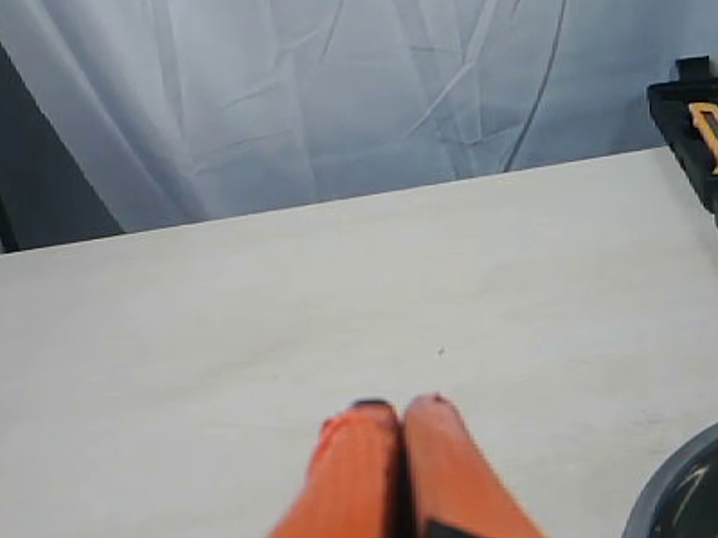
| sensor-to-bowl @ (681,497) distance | 34.2 cm |
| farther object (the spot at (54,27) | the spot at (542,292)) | The spot at (54,27) |
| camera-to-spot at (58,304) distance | 62.1 cm |
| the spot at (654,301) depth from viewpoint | 53.2 cm |
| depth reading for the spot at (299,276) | 61.2 cm |
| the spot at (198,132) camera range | 73.8 cm |
